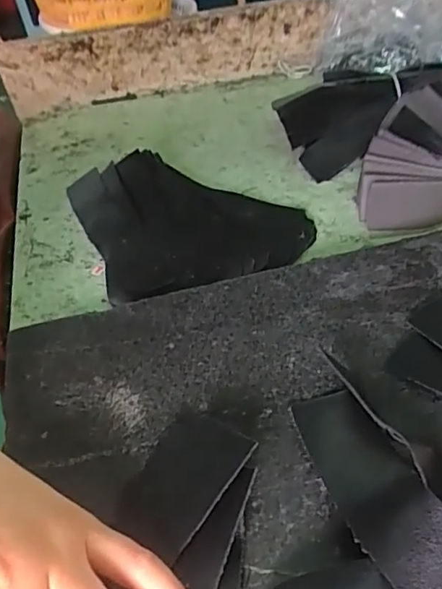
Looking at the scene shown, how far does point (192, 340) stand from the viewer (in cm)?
30.7

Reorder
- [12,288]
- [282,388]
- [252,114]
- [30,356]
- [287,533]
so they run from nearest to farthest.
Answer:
[287,533], [282,388], [30,356], [12,288], [252,114]

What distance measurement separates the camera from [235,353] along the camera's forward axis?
0.296 meters

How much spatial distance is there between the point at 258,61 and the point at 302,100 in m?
0.164

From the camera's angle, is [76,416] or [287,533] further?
[76,416]

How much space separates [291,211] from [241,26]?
294 mm

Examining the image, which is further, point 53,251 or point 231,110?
point 231,110

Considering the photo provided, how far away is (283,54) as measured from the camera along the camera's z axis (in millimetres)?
637

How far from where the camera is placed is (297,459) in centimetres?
24.2

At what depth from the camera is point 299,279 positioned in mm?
335

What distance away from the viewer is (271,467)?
0.242 metres

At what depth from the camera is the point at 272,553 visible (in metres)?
0.213

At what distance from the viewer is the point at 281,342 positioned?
29.7cm

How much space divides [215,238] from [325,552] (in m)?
0.245

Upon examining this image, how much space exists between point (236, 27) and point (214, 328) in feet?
1.407

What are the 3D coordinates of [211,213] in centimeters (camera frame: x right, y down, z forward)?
(-0.7, -6.2, 42.4)

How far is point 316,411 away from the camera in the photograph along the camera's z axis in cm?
25.8

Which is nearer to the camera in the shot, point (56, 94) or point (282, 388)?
point (282, 388)

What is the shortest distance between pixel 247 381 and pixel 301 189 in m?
0.226

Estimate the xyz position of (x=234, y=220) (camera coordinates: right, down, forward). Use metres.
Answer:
(0.011, -0.057, 0.417)

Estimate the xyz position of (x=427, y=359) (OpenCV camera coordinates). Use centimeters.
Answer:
(10.8, 3.4, 27.3)

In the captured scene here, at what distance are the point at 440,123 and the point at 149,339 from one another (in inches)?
11.37

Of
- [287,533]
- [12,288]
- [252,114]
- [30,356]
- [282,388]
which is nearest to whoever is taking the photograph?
[287,533]
